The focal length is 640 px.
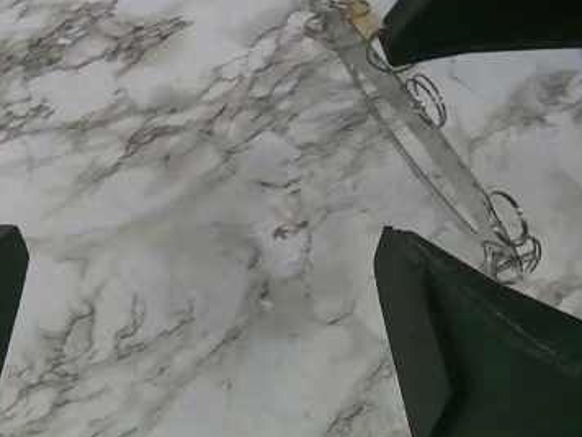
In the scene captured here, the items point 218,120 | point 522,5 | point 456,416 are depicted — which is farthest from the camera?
point 218,120

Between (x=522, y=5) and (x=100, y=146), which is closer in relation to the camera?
(x=522, y=5)

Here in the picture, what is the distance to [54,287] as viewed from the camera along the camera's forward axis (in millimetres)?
352

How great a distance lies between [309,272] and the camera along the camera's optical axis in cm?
39.6

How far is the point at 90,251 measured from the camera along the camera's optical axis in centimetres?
36.6

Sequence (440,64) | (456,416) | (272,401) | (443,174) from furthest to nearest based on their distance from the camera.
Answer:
(440,64)
(443,174)
(272,401)
(456,416)

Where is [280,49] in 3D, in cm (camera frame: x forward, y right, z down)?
(45.9, -0.8, -12.3)

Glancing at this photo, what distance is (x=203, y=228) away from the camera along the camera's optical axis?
39.0 cm

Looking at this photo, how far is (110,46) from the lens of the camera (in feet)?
1.392

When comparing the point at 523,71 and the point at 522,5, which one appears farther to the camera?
the point at 523,71

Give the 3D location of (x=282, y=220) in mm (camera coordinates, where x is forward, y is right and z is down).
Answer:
(405, -7, 0)

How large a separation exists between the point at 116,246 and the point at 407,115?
0.226 m

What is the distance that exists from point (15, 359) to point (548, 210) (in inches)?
14.01

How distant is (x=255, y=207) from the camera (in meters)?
0.404

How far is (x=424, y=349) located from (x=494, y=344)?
0.032 metres

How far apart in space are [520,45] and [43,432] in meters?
0.284

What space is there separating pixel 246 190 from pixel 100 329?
0.123 m

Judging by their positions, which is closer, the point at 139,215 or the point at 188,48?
the point at 139,215

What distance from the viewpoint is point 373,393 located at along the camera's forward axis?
377 millimetres

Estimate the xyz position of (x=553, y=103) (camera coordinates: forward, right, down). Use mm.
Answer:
(503, 199, -88)

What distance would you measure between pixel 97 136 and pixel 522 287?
0.288 meters

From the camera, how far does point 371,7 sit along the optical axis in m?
0.498

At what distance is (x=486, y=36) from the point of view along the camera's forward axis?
0.232m
